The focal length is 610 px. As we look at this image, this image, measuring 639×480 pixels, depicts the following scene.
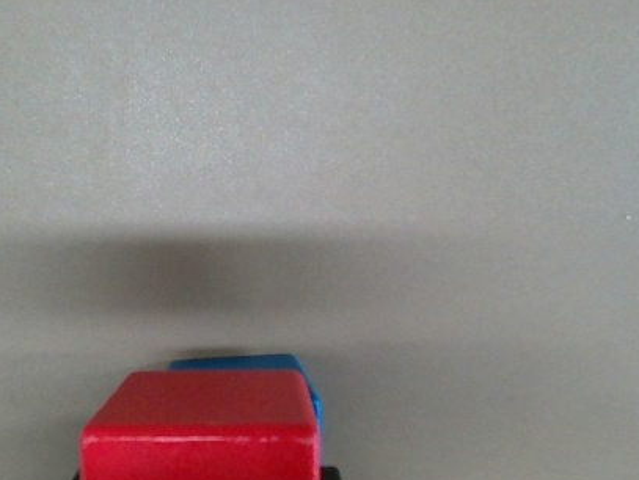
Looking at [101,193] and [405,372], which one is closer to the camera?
[101,193]

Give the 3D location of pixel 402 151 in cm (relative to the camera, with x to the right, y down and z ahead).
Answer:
(3.0, -3.2, 22.9)

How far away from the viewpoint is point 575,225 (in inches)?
9.64

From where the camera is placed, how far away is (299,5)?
0.218 meters

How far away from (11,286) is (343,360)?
125 mm

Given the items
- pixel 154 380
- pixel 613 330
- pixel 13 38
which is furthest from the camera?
pixel 613 330

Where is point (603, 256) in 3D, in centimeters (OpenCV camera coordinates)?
(11.0, 0.7, 24.8)

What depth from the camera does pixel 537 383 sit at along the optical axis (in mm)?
248

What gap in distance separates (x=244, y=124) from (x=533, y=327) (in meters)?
0.136

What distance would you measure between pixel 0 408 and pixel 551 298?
0.700ft

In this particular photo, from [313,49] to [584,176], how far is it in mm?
114

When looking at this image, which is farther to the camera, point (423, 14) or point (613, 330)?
point (613, 330)

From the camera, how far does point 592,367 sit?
25.2 centimetres

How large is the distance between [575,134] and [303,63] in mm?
106

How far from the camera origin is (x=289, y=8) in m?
0.217

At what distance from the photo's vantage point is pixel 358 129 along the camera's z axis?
8.88 inches

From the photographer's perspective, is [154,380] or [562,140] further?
[562,140]

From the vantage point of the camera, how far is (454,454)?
9.59 inches

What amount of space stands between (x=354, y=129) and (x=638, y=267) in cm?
12.6

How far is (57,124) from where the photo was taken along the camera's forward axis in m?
0.205

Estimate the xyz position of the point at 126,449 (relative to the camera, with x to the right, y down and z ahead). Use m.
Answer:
(-0.040, 0.044, 0.121)

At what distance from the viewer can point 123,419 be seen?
0.128 metres

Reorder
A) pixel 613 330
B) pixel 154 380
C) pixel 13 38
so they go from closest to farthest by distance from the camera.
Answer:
pixel 154 380 < pixel 13 38 < pixel 613 330
